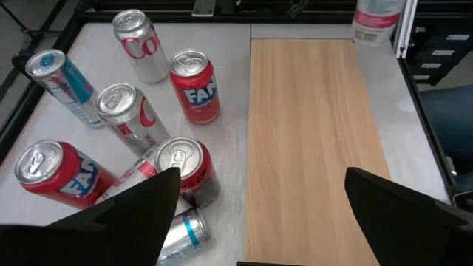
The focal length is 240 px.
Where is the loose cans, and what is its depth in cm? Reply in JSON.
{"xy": [194, 86], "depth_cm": 33.3}
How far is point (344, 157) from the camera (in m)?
0.345
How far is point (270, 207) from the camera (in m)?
0.315
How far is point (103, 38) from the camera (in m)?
0.558
